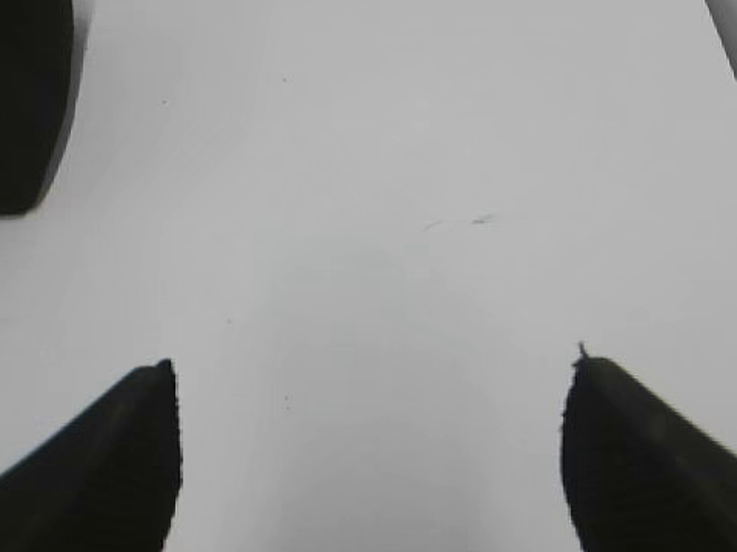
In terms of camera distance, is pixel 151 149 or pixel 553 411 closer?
pixel 553 411

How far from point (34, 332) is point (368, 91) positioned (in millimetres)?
219

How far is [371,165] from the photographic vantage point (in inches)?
15.98

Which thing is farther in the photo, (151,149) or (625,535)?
(151,149)

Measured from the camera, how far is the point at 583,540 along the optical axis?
11.4 centimetres

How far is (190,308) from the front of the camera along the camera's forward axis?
355mm

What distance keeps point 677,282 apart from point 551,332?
0.243 ft

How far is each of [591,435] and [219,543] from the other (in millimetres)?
230

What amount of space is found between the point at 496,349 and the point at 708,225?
141mm

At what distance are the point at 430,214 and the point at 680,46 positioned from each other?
0.21 meters

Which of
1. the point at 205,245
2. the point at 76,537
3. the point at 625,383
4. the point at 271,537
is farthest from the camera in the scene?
the point at 205,245

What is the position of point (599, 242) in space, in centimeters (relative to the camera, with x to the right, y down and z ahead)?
(11.9, -1.7, 38.8)

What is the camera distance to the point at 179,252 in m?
0.37

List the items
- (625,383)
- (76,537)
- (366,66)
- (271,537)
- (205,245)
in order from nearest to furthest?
1. (76,537)
2. (625,383)
3. (271,537)
4. (205,245)
5. (366,66)

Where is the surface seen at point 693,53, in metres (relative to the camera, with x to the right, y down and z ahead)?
(0.201, -0.138, 0.466)

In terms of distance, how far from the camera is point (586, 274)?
0.38 meters

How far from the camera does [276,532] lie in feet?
1.00

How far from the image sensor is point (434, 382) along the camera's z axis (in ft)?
1.12

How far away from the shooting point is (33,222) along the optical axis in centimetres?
37.5

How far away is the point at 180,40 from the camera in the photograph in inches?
17.50

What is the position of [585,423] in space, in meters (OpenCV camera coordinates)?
(0.032, 0.022, 0.111)

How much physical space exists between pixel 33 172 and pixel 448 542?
0.26 meters

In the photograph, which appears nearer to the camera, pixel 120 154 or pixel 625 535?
pixel 625 535
